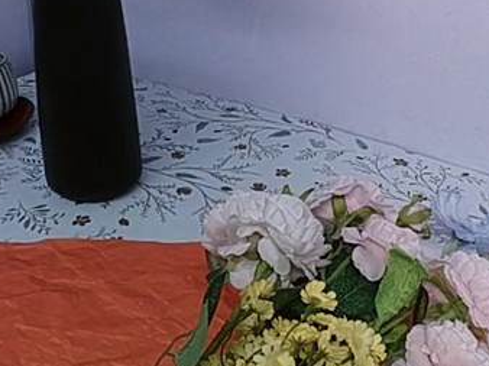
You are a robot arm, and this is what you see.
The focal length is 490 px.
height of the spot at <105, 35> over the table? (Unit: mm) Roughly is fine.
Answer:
156 mm
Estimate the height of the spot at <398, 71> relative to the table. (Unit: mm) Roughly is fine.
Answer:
92 mm
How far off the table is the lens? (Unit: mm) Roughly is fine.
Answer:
258 mm
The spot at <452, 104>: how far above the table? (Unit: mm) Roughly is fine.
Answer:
70 mm
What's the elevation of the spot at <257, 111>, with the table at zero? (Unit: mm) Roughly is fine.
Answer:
0 mm
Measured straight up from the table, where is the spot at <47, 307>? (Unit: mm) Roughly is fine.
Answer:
0 mm
